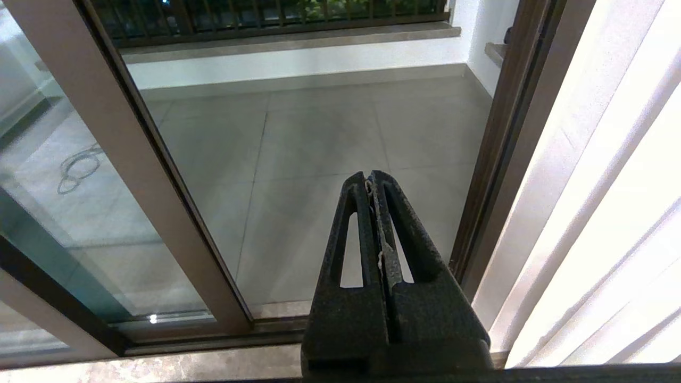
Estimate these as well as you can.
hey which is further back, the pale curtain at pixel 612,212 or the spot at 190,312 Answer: spot at 190,312
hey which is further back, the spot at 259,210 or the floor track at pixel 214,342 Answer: spot at 259,210
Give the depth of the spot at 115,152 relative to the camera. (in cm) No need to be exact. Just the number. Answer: 58
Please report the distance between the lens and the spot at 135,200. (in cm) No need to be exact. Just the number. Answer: 66
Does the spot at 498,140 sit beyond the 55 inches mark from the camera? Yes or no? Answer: No
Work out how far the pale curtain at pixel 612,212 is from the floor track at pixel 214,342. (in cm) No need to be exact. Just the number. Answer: 102
